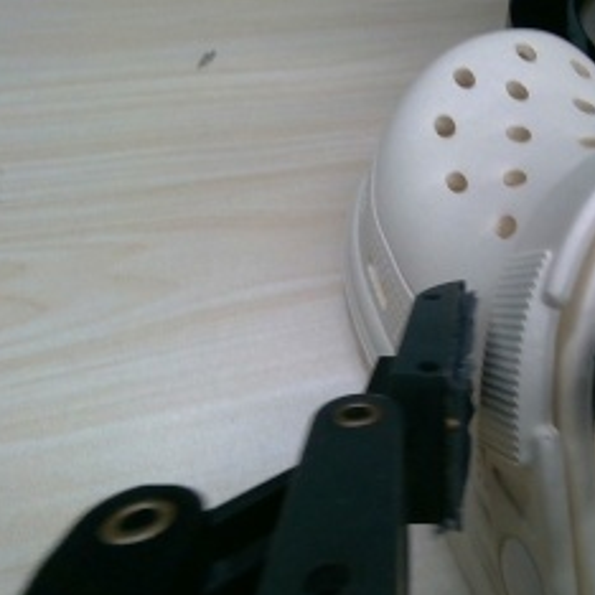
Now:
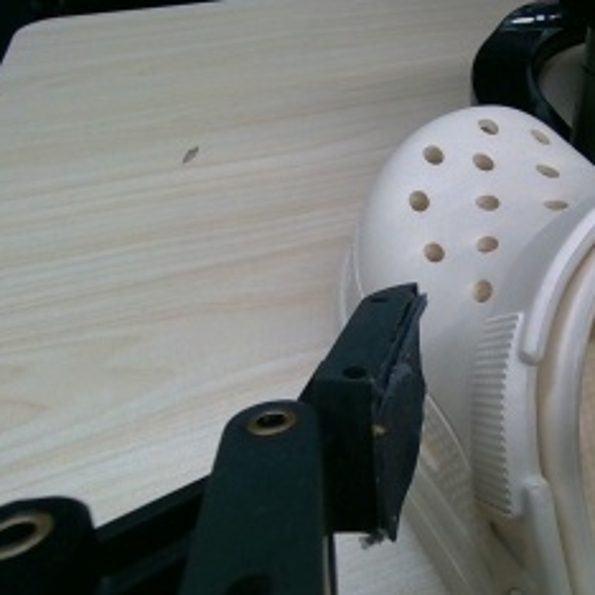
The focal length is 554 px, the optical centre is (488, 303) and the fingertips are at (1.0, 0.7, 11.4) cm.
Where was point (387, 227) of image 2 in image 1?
[409, 151]
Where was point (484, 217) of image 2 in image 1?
[513, 149]
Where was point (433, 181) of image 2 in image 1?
[462, 106]
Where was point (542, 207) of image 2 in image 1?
[577, 143]
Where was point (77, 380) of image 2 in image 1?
[80, 283]
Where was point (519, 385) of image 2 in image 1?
[540, 329]
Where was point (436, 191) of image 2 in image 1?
[464, 118]
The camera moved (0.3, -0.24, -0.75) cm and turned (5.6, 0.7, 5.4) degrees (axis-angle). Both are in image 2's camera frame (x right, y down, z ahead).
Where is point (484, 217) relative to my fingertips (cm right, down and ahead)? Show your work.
Match in image 1: (513, 149)
Lens distortion: small, but the point shifts too little to triangulate reliably
Depth by eye ≈ 16.9 cm
Right of the camera = (x − centre x) × depth ÷ focal length = (484 − 488) × 16.9 ÷ 554 = -0.1 cm
Down from the camera = (y − centre y) × depth ÷ focal length = (217 − 303) × 16.9 ÷ 554 = -2.6 cm
Offset = (right, down, depth) − fingertips = (-0.1, -2.6, 16.9) − (1.0, 0.7, 11.4) = (-1.1, -3.3, 5.5) cm
Between the fingers? no
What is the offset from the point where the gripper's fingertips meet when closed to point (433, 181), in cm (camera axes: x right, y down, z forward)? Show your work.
Match in image 1: (462, 106)
Lens distortion: small, but the point shifts too little to triangulate reliably
Depth by eye ≈ 17.8 cm
Right of the camera = (x − centre x) × depth ÷ focal length = (433 − 488) × 17.8 ÷ 554 = -1.8 cm
Down from the camera = (y − centre y) × depth ÷ focal length = (181 − 303) × 17.8 ÷ 554 = -3.9 cm
Offset = (right, down, depth) − fingertips = (-1.8, -3.9, 17.8) − (1.0, 0.7, 11.4) = (-2.8, -4.6, 6.4) cm
Between the fingers? no
